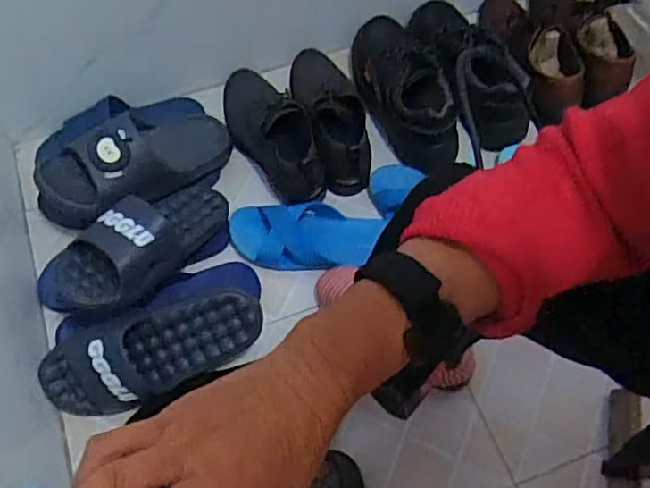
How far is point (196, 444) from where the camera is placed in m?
0.285

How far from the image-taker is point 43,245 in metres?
0.984

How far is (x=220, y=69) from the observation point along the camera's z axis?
112.0 centimetres

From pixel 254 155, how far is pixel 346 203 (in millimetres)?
161

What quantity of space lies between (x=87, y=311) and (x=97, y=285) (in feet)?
0.112

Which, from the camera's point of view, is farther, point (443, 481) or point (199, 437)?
point (443, 481)

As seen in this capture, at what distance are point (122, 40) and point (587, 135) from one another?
839 mm

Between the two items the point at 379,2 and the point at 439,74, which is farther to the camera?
the point at 379,2

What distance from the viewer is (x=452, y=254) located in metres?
0.349

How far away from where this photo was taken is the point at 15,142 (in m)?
1.032

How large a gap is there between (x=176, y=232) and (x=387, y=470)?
0.414 m

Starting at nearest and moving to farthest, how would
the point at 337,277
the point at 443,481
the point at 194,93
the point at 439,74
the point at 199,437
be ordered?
1. the point at 199,437
2. the point at 443,481
3. the point at 337,277
4. the point at 439,74
5. the point at 194,93

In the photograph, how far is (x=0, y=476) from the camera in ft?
2.352

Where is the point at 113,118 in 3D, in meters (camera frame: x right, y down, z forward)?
(-0.285, -0.169, 0.858)

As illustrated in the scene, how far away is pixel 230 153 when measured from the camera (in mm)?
993

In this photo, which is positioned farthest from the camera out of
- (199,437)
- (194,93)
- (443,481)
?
(194,93)

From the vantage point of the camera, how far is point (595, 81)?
1.005 m

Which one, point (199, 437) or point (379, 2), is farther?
point (379, 2)

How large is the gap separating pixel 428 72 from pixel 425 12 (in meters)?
0.228

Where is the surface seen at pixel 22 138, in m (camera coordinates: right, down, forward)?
(-0.492, -0.171, 1.033)

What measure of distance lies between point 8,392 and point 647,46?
106.7 cm

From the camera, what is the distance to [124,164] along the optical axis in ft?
2.804

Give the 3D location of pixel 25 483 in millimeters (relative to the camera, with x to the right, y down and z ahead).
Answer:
(-342, 273, 725)
